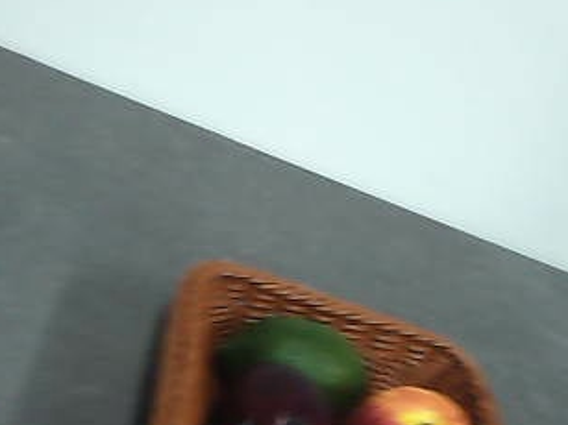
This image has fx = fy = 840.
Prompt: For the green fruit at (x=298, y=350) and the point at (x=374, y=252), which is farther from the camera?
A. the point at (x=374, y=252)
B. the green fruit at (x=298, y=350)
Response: A

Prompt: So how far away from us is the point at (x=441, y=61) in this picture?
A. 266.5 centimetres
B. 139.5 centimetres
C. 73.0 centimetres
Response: C

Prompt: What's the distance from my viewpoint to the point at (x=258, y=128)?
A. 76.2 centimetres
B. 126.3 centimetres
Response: A

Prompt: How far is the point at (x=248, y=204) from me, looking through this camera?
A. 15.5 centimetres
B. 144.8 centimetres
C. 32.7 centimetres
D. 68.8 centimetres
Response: D

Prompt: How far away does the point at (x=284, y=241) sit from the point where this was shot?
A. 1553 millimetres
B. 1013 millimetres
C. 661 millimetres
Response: C

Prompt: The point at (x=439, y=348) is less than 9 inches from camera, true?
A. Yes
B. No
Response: B

